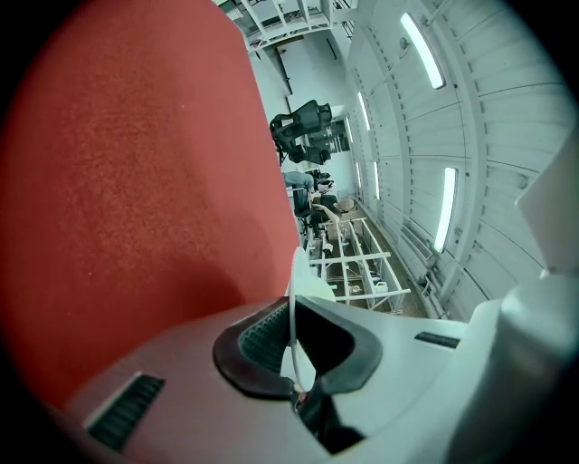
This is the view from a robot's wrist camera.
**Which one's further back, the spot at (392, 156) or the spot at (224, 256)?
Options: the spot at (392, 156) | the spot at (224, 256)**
the spot at (392, 156)

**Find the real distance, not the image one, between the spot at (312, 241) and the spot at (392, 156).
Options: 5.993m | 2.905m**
2.905m

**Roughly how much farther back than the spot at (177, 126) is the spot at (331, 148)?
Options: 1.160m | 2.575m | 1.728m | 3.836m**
3.836m

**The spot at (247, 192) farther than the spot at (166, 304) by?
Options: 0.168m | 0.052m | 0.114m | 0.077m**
0.114m

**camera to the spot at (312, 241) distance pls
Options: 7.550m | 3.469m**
3.469m

